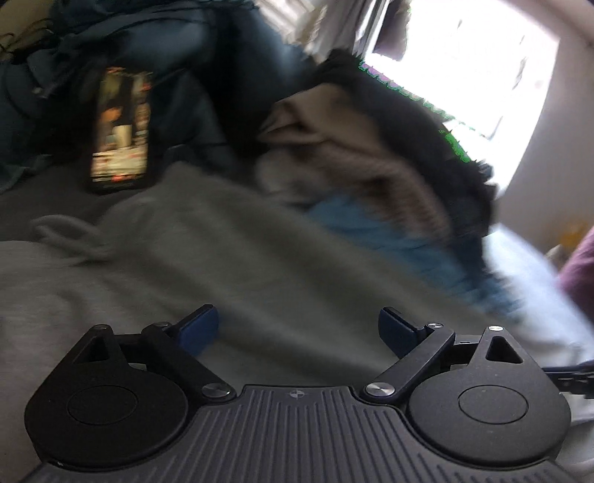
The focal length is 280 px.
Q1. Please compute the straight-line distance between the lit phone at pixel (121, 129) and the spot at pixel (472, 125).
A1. about 3.037 meters

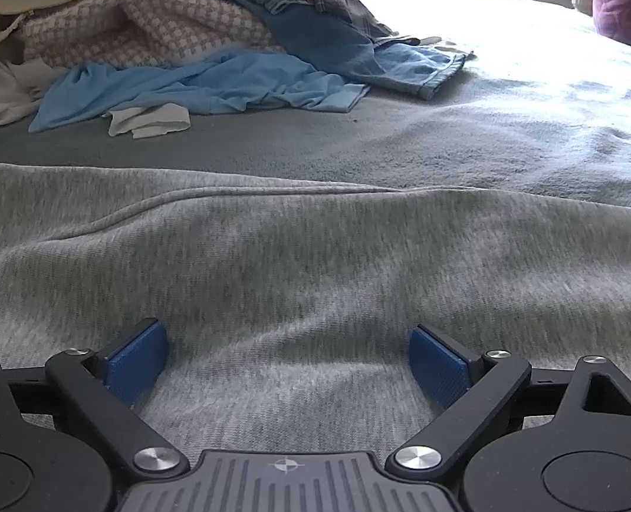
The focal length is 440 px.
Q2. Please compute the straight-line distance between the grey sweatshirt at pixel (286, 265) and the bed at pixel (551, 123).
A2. about 0.273 meters

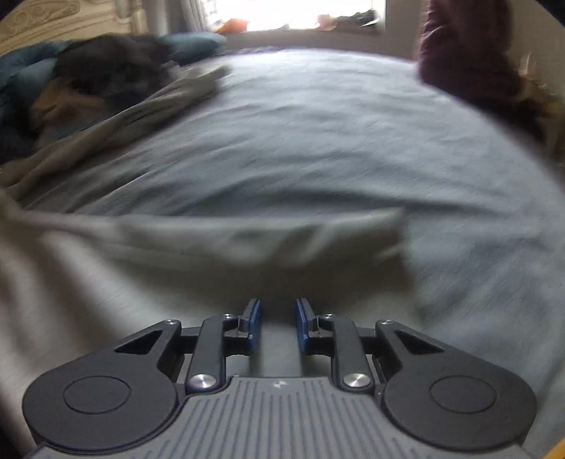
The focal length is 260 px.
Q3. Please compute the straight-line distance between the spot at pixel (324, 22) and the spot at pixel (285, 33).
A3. about 0.454 meters

